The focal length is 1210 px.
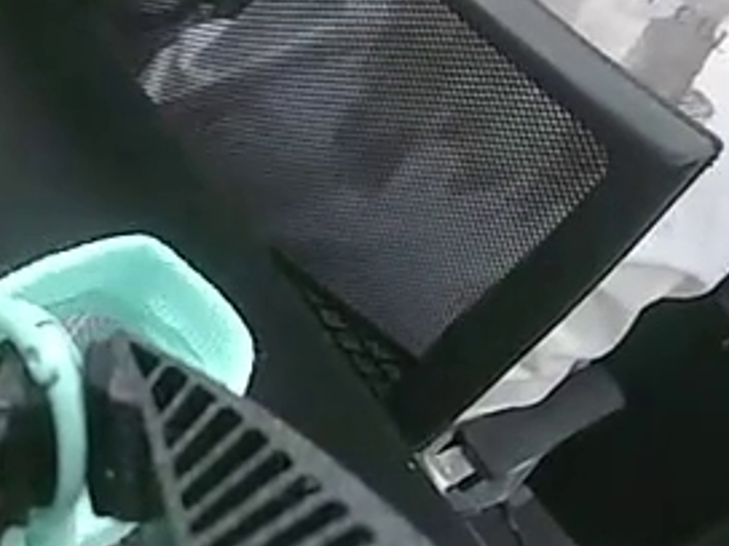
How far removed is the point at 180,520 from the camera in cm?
10.5

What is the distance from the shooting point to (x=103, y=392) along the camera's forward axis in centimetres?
12.2

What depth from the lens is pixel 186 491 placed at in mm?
108

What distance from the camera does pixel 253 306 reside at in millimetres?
566

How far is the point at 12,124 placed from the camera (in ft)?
1.795

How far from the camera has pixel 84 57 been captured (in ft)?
2.028

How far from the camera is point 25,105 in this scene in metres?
0.562

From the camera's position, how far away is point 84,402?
12.6 cm
